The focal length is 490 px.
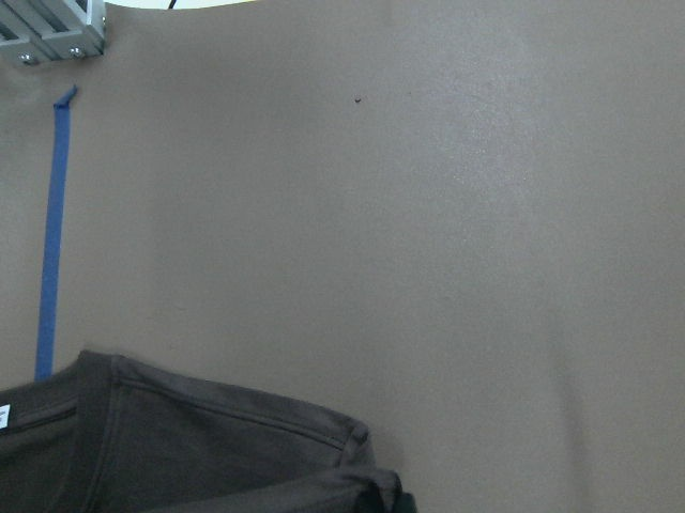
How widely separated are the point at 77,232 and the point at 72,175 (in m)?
0.037

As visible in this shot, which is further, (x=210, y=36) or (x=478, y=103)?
(x=210, y=36)

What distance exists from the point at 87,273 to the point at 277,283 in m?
0.113

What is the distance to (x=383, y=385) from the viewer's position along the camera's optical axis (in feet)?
0.841

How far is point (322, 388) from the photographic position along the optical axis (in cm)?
25.9

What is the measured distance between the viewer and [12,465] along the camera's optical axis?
0.869ft

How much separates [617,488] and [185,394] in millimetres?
220

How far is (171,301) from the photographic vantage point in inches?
10.95

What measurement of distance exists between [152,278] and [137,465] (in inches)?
3.93

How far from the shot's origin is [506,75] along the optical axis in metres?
0.289

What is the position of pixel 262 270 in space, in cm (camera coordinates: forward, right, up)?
(27.7, -4.5, -0.9)

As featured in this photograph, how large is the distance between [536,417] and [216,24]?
0.298 metres

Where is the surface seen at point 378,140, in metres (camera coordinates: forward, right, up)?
(0.288, 0.020, 0.067)

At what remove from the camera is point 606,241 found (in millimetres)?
262

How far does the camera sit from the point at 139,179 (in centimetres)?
29.7

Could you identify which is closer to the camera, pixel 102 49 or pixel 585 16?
pixel 585 16

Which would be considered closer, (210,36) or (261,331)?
(261,331)

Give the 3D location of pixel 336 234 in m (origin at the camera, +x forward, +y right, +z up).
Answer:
(0.278, -0.004, 0.011)

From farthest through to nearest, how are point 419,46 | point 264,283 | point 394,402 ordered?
point 419,46 > point 264,283 > point 394,402

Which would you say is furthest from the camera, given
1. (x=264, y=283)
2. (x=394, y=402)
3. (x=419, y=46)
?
(x=419, y=46)

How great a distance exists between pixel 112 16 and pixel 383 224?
0.741 feet

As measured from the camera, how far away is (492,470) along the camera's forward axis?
0.794 feet

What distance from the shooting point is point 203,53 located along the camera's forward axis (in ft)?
1.026
